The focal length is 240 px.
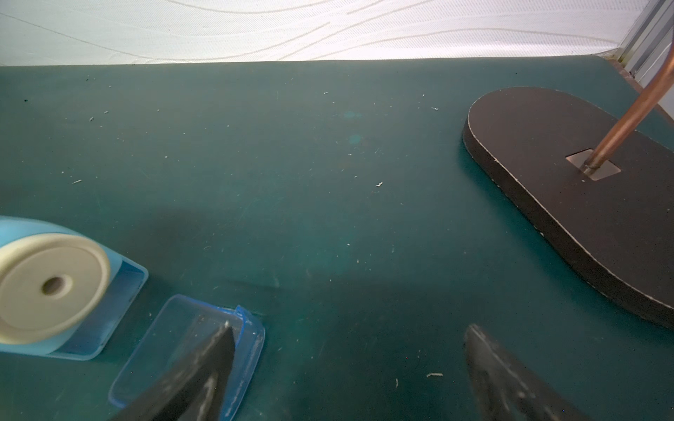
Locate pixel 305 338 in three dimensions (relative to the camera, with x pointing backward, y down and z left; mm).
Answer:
(-153, 79, 22)

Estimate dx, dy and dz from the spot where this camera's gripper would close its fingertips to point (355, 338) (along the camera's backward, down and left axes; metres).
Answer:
(-0.056, 0.027, -0.010)

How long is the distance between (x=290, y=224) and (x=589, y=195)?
9.24 inches

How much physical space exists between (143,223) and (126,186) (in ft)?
0.213

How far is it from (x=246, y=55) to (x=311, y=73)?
0.434ft

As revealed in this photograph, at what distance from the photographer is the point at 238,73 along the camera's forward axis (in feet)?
1.276

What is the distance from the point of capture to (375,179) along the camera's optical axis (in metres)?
0.228

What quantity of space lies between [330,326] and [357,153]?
0.161m

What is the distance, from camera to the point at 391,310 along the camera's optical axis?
0.159m

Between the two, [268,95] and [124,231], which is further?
[268,95]

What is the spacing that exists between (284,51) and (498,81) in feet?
1.058

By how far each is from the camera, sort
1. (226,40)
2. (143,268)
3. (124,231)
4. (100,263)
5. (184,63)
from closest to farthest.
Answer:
(100,263)
(143,268)
(124,231)
(226,40)
(184,63)

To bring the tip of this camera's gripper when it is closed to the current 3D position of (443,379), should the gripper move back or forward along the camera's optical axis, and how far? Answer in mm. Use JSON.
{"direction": "forward", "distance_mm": 41}

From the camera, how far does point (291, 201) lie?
0.220m

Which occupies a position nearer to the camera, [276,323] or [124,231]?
[276,323]

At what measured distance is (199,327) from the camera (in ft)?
0.522

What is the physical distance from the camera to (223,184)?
0.240 m

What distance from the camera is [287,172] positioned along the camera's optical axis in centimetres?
24.4

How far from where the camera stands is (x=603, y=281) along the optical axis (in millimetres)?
150

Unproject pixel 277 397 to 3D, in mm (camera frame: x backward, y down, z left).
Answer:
(-136, 102, 35)

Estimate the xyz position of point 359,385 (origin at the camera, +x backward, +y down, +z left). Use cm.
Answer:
(-13.7, 9.6, -1.2)

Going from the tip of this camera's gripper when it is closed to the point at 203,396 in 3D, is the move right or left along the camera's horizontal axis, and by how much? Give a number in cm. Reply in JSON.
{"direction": "left", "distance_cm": 4.9}

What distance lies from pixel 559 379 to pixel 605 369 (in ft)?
0.090

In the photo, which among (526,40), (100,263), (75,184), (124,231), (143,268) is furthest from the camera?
(526,40)

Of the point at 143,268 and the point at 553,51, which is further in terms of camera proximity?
the point at 553,51

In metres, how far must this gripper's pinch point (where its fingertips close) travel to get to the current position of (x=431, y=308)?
0.089

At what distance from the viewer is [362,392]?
135 millimetres
